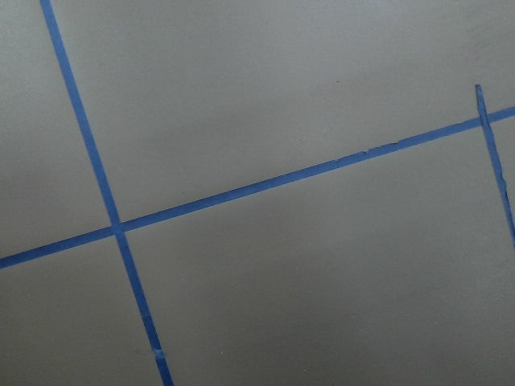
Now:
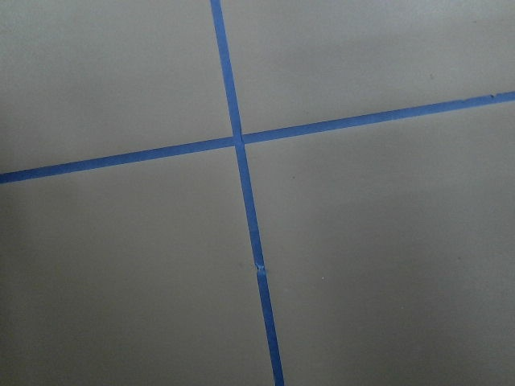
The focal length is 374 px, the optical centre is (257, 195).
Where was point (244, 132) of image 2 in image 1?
[122, 220]
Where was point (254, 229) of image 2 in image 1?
[146, 315]
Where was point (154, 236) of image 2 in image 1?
[45, 335]
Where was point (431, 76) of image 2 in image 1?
[302, 141]
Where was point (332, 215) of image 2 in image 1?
[222, 289]
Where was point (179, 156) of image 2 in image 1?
[59, 253]
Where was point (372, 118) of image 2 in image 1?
[249, 189]
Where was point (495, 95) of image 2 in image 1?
[367, 151]
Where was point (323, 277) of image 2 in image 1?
[221, 352]
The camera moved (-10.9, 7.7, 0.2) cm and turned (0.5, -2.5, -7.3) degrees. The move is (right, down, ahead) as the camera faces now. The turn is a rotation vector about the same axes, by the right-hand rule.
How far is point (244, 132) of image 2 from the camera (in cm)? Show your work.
Match in image 1: (122, 220)
Lens distortion: small
Without the rotation = (122, 220) rotated by (-0.5, 2.5, 7.3) degrees = (138, 207)
Shift in x = 138 − 244 = -106 px
Pixels from centre = 138 − 257 = -119 px
Depth = (focal length × move right − pixels from centre × move ahead) ÷ shift = (374 × (-10.9) − (-119) × 0.2) ÷ (-106) = (-4076.6 − (-23.8)) ÷ (-106) = -4052.8 ÷ (-106) = 38.2 cm
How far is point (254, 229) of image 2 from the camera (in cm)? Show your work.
Match in image 1: (146, 315)
Lens distortion: small
Without the rotation = (146, 315) rotated by (-0.5, 2.5, 7.3) degrees = (149, 303)
Shift in x = 149 − 254 = -105 px
Pixels from centre = 149 − 257 = -108 px
Depth = (focal length × move right − pixels from centre × move ahead) ÷ shift = (374 × (-10.9) − (-108) × 0.2) ÷ (-105) = (-4076.6 − (-21.6)) ÷ (-105) = -4055 ÷ (-105) = 38.6 cm
